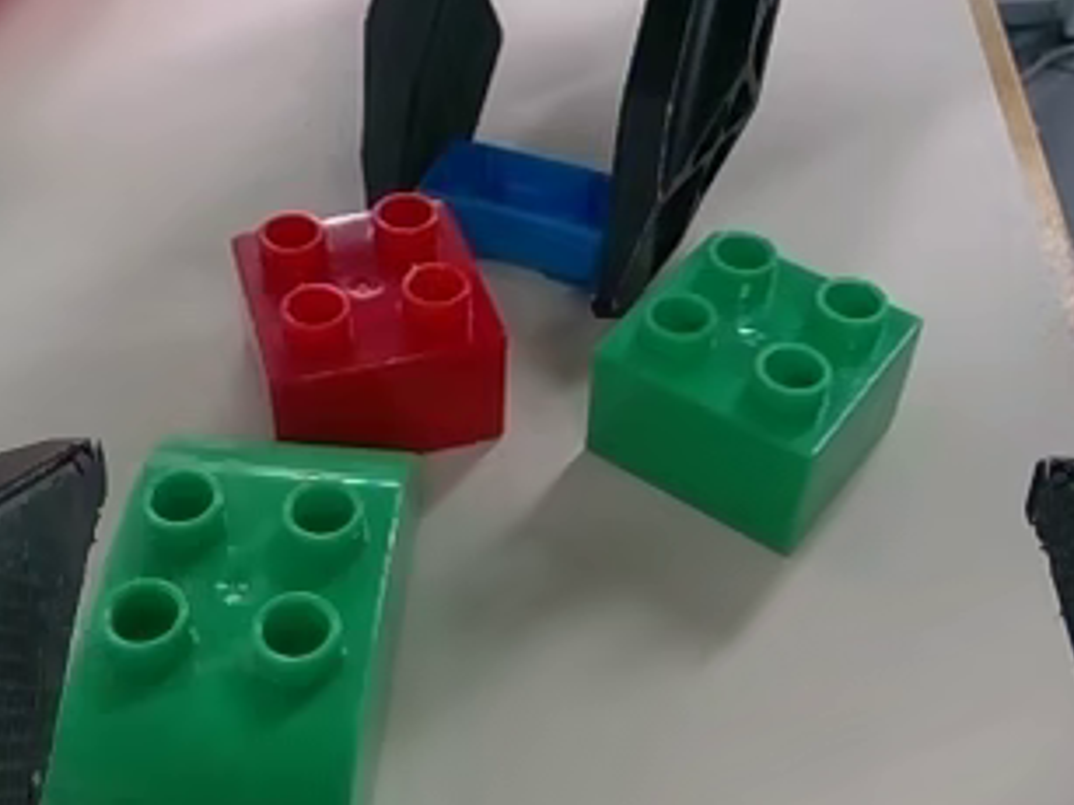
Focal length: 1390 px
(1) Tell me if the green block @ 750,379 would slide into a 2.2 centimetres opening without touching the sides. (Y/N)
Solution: N
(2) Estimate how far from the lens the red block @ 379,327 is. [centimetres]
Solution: 18.6 centimetres
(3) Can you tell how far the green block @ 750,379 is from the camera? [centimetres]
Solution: 17.2 centimetres
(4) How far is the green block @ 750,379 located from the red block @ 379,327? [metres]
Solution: 0.050 metres
